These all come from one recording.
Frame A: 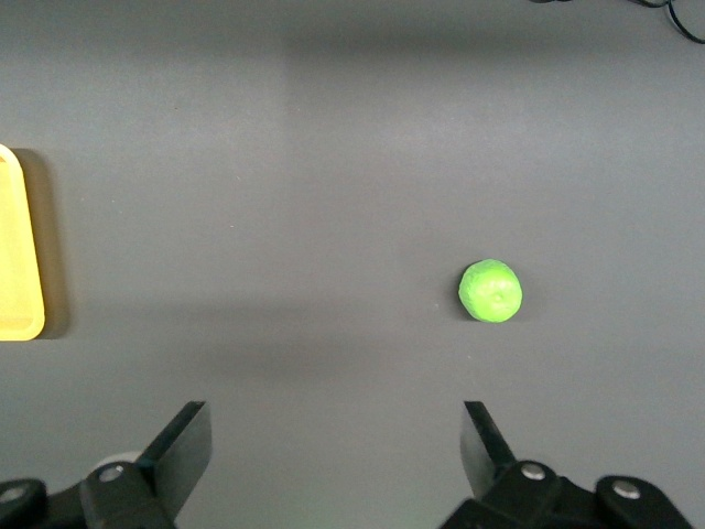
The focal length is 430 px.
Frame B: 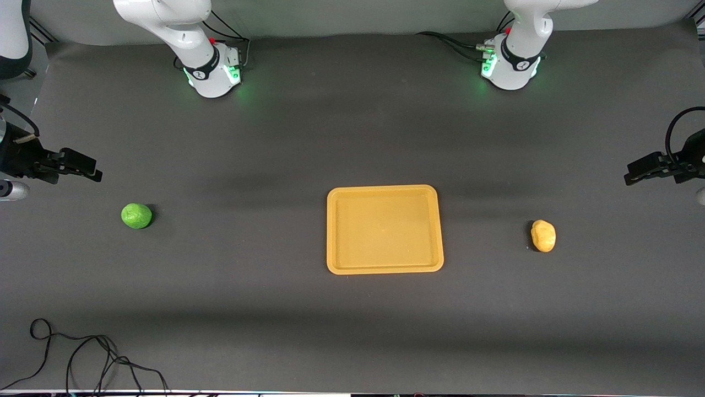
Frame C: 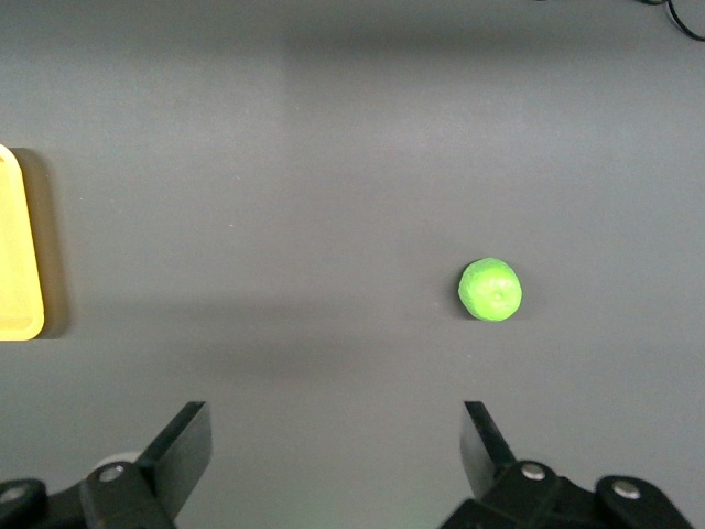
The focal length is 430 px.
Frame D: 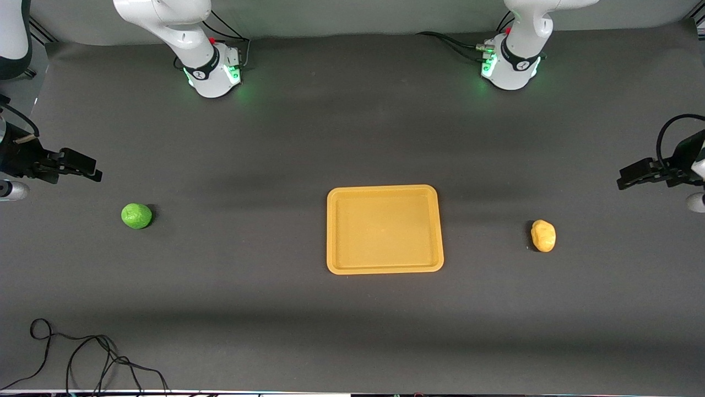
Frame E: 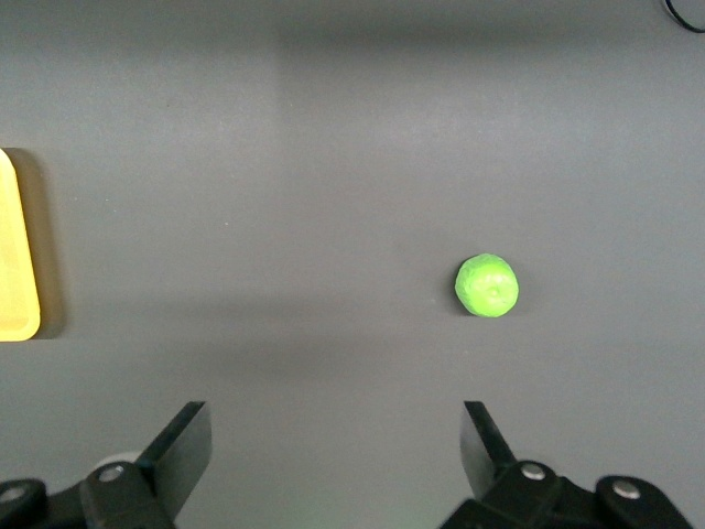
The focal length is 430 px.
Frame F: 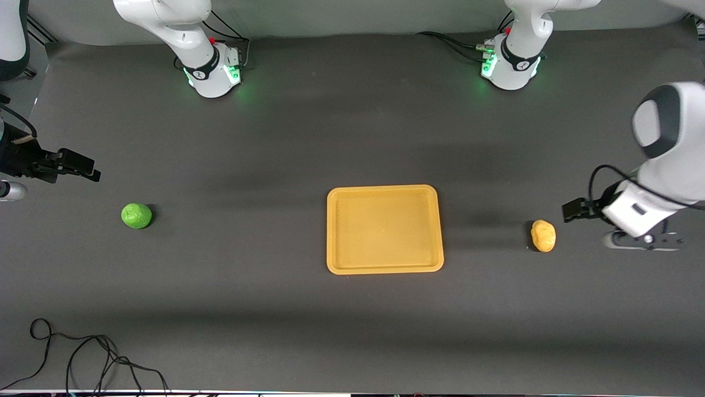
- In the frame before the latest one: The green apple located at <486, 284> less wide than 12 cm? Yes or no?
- Yes.
